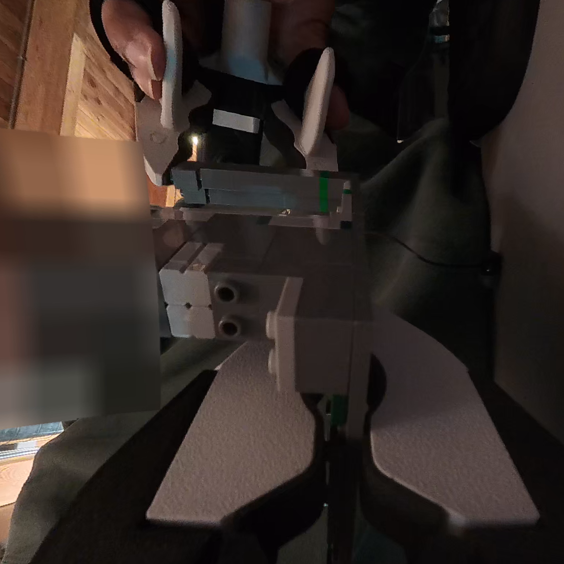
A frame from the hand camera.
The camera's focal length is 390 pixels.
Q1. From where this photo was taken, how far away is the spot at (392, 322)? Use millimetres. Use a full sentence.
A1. The z-distance from the camera to the spot at (392, 322) is 109 mm.

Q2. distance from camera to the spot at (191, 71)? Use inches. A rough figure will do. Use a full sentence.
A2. The depth of the spot at (191, 71) is 9 in.

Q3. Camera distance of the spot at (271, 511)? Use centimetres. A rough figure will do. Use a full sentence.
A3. Along the camera's viewing axis, the spot at (271, 511) is 6 cm out.

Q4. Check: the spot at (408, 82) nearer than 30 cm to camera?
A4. No

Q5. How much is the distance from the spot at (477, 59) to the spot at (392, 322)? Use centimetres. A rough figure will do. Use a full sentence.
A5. In the real scene, the spot at (477, 59) and the spot at (392, 322) are separated by 18 cm, point to point.

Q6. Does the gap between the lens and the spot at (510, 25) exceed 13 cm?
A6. Yes

